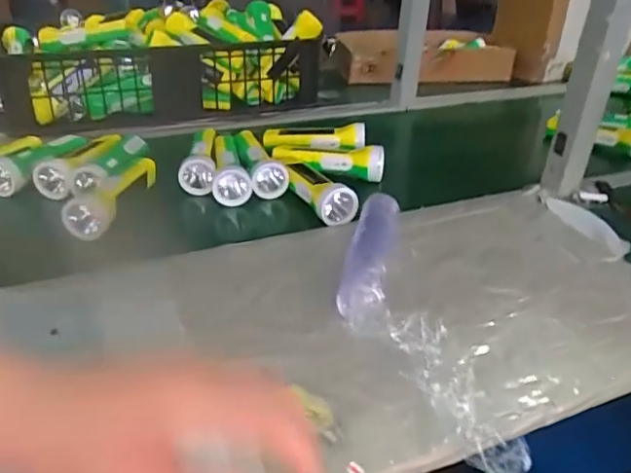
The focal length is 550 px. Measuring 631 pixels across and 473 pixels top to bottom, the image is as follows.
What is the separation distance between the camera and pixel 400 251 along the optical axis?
23.37 inches

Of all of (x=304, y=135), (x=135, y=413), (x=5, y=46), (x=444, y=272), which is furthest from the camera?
(x=5, y=46)

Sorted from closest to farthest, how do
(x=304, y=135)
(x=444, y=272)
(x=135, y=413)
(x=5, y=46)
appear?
(x=135, y=413), (x=444, y=272), (x=304, y=135), (x=5, y=46)

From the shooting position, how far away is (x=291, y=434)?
0.878 ft

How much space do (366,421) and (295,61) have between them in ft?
2.638

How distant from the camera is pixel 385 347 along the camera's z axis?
1.571 ft

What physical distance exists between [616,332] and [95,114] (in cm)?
85.1

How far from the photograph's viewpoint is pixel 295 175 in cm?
77.4

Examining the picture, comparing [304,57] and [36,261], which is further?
[304,57]

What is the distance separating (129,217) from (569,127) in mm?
638

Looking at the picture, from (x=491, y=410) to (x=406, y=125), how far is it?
0.759 m

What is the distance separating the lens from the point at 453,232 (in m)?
0.689

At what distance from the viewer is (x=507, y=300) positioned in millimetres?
571

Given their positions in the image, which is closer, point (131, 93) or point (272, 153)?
point (272, 153)

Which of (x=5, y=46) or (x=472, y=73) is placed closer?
(x=5, y=46)

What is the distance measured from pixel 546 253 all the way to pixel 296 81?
627mm

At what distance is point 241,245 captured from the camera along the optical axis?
0.650 metres

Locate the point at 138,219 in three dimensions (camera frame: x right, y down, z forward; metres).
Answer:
(-0.261, -0.025, 0.815)

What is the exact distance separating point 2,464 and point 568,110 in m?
0.760

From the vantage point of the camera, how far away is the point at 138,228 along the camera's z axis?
0.815 meters

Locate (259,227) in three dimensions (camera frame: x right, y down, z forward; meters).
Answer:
(-0.078, -0.013, 0.773)

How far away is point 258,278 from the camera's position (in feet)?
1.964

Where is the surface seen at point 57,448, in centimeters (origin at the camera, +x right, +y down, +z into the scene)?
(-11.2, 9.2, 24.0)
